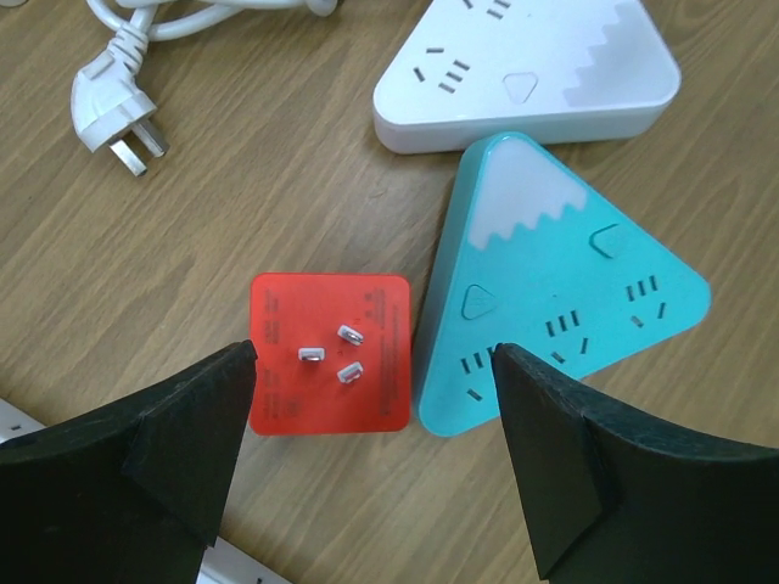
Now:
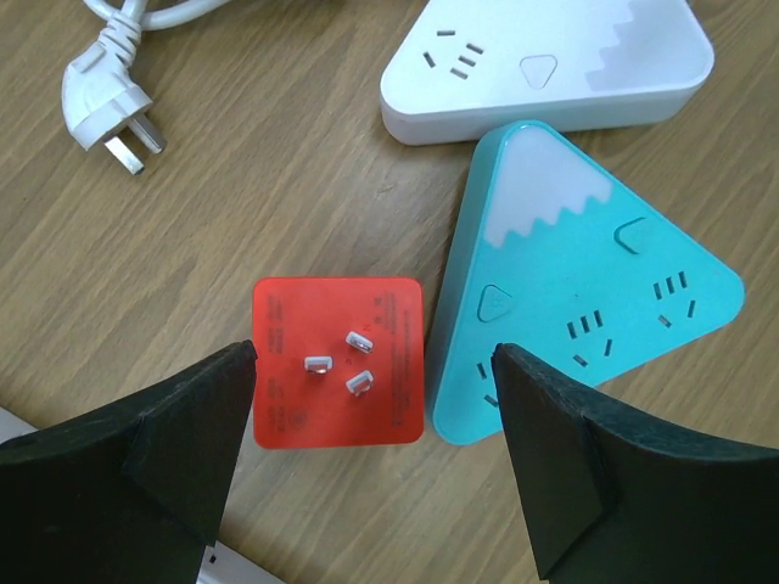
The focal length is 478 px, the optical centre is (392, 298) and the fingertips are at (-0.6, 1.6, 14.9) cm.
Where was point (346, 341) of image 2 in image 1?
[338, 334]
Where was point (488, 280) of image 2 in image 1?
[472, 280]
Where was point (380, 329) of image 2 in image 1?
[370, 322]
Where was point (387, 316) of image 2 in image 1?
[377, 311]
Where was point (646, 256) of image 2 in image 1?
[620, 260]
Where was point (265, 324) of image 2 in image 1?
[262, 316]
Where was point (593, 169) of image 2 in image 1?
[571, 179]
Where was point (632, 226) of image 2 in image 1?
[606, 232]
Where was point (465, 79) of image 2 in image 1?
[452, 93]
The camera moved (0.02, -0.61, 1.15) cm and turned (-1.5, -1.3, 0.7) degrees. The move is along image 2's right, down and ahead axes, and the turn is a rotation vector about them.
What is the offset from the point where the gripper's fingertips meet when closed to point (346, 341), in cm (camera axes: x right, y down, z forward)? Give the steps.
In image 1: (338, 334)
Lens distortion: small
Without the rotation = (338, 334) rotated by (1.5, 1.3, -0.7) degrees = (349, 322)
Disparity in y = 322 - 341 = -19 px
Pixels from centre = 322 - 298 = 24 px
Depth = (focal length * move down - pixels from centre * move ahead) / disparity = (478 * (-0.61) - 24 * 1.15) / (-19) = (-291.58 - 27.6) / (-19) = -319.18 / (-19) = 16.8 cm
Right of the camera = (x - centre x) * depth / focal length = (346 - 392) * 16.8 / 478 = -1.6 cm
Down from the camera = (y - centre y) * depth / focal length = (341 - 298) * 16.8 / 478 = 1.5 cm
Offset = (right, down, depth) - fingertips = (-1.6, 1.5, 16.8) - (-0.6, 1.6, 14.9) = (-1.0, -0.1, 1.9) cm
Would closing now pinch that exact spot? maybe
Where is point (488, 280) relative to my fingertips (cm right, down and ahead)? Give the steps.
In image 1: (472, 280)
Lens distortion: small
Without the rotation = (472, 280) rotated by (1.5, 1.3, -0.7) degrees = (483, 266)
Disparity in y = 266 - 280 = -14 px
Pixels from centre = 266 - 298 = -32 px
Depth = (focal length * move down - pixels from centre * move ahead) / disparity = (478 * (-0.61) - (-32) * 1.15) / (-14) = (-291.58 - (-36.8)) / (-14) = -254.78 / (-14) = 18.2 cm
Right of the camera = (x - centre x) * depth / focal length = (488 - 392) * 18.2 / 478 = 3.7 cm
Down from the camera = (y - centre y) * depth / focal length = (280 - 298) * 18.2 / 478 = -0.7 cm
Offset = (right, down, depth) - fingertips = (3.7, -0.7, 18.2) - (-0.6, 1.6, 14.9) = (4.3, -2.3, 3.3) cm
Would closing now pinch that exact spot? no
